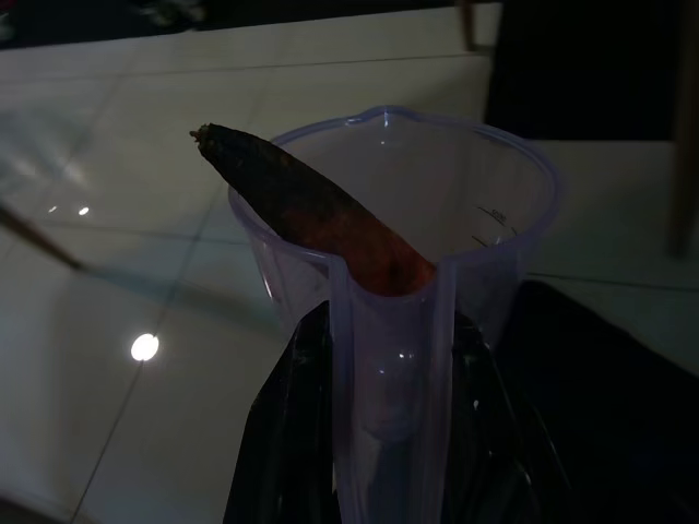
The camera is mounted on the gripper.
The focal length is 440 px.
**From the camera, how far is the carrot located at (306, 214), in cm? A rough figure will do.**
roughly 11cm

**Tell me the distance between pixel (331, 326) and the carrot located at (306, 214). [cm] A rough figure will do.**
roughly 3cm

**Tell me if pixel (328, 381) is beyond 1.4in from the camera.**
yes

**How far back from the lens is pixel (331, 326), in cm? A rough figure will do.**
roughly 9cm

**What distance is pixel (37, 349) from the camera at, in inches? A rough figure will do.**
roughly 36in

